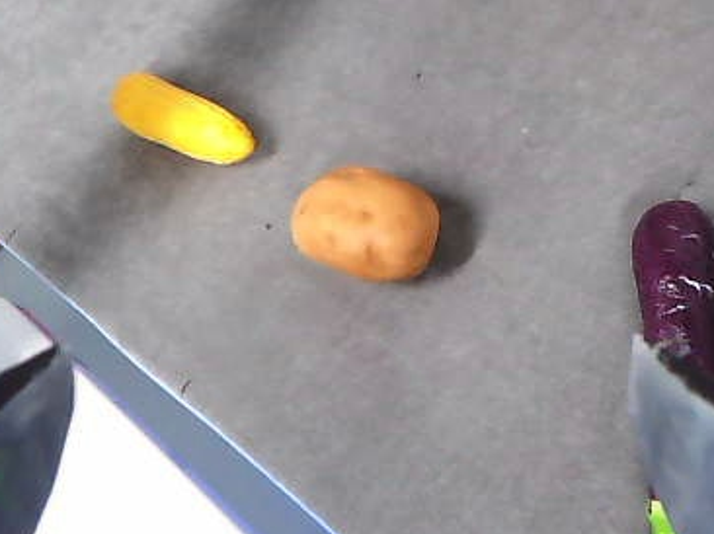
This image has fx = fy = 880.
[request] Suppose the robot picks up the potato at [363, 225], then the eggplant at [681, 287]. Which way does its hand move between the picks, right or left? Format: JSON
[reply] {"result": "right"}
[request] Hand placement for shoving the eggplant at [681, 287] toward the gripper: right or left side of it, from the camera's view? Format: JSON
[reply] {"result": "right"}
